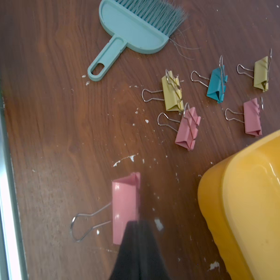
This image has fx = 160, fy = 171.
- Along the viewing direction, how far away is the spot at pixel [12, 66]? In mm, please. Number only.
= 212
- the depth at the spot at pixel [260, 205]? In mm, please. Number only.
= 244
- Can you tell how far the spot at pixel [258, 248] is from the camera? In mm, please. Number only.
= 223
- Figure out whether the spot at pixel [14, 254] or the spot at pixel [245, 224] is nearer the camera.
= spot at pixel [14, 254]
- Can you tell me which is farther away, the spot at pixel [121, 162] or the spot at pixel [146, 244]?
= spot at pixel [121, 162]
- Roughly how far is the spot at pixel [146, 244] from the spot at pixel [245, 224] in the actual scene? In mm, please. Number only.
= 220
- Estimate the real-world distance between the spot at pixel [12, 66] and the spot at pixel [121, 162]. In mm, please. Number only.
= 201
- Checking: how far is the spot at pixel [260, 205] from the spot at pixel [258, 248]? In mm, please. Number only.
= 55
